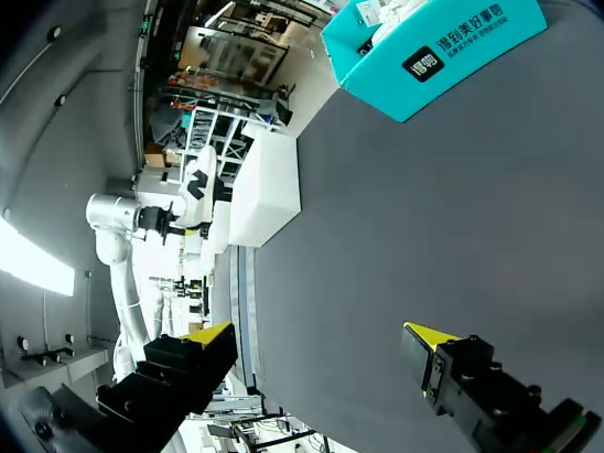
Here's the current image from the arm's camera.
Taking depth into account, the spot at pixel [146, 153] and the spot at pixel [360, 154] are 5.0 meters apart.
The scene depth at the spot at pixel [232, 142] is 4.2 meters.
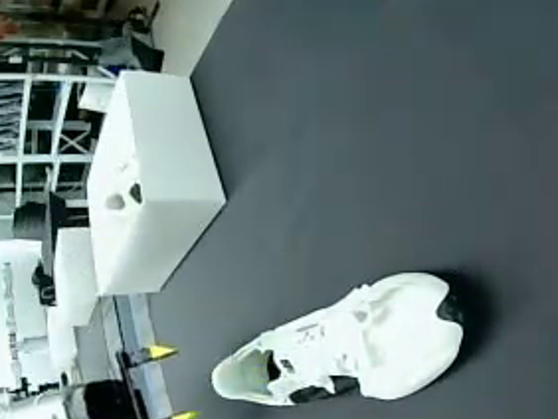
Taking depth into account, the spot at pixel [319, 155] and the spot at pixel [8, 396] are 1.6 meters apart.
The scene depth at the sneaker located at [353, 344] is 0.3 meters.
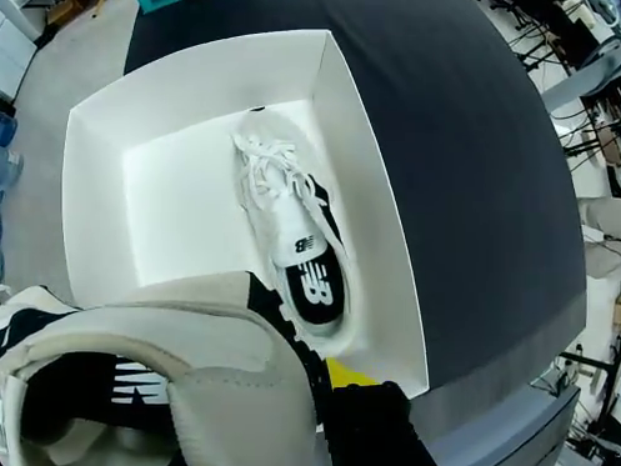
Taking depth into account, the spot at pixel [439, 135] and the spot at pixel [166, 53] are 0.5 meters apart.
The scene depth at the spot at pixel [317, 38] is 0.2 meters.
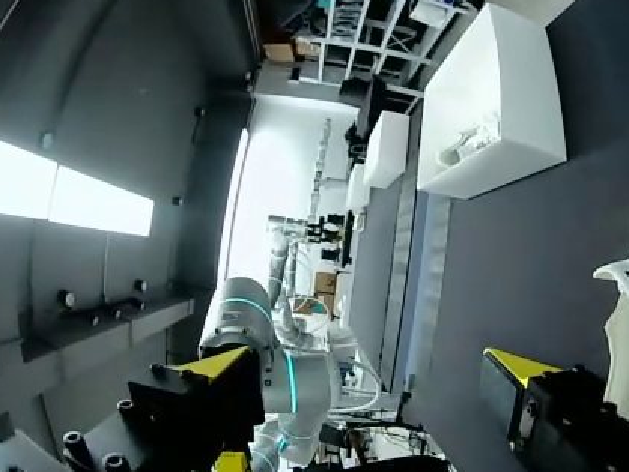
Taking depth into account, the spot at pixel [598, 205] and the spot at pixel [453, 203] are 0.5 meters apart.
The scene depth at the spot at pixel [190, 122] is 4.4 meters.
